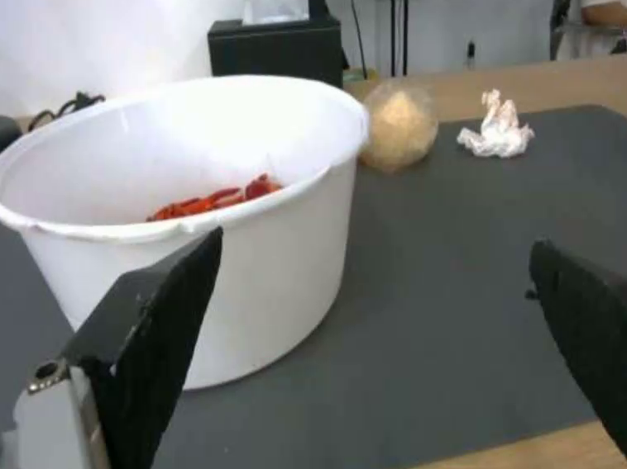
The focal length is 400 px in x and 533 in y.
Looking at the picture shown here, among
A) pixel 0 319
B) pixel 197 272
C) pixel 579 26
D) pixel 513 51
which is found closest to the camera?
pixel 197 272

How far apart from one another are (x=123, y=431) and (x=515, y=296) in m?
0.26

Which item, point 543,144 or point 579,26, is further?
point 579,26

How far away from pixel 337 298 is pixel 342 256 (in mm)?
26

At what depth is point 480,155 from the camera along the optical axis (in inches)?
17.66

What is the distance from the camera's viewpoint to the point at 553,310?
0.11 metres

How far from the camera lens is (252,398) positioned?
22.9cm

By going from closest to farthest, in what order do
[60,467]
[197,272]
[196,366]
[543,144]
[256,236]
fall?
[60,467] < [197,272] < [256,236] < [196,366] < [543,144]

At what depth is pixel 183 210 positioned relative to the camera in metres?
0.36

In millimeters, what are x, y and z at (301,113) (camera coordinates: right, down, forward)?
(-10, -76, 343)

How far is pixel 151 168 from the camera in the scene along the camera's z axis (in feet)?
1.17

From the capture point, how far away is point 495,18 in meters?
3.27

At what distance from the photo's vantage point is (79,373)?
0.255 feet

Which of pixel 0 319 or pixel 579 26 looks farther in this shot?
pixel 579 26

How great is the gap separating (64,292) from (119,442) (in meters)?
0.16

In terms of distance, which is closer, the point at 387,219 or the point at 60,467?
the point at 60,467

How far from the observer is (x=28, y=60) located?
713mm

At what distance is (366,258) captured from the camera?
32.2 centimetres

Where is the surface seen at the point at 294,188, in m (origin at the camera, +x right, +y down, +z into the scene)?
(-0.009, -0.016, 0.194)

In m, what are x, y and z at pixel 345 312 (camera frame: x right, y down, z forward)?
(0.022, 0.040, 0.276)

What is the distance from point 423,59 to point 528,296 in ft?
10.87

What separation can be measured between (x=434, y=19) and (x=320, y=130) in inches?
128.92

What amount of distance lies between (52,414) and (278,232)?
136mm
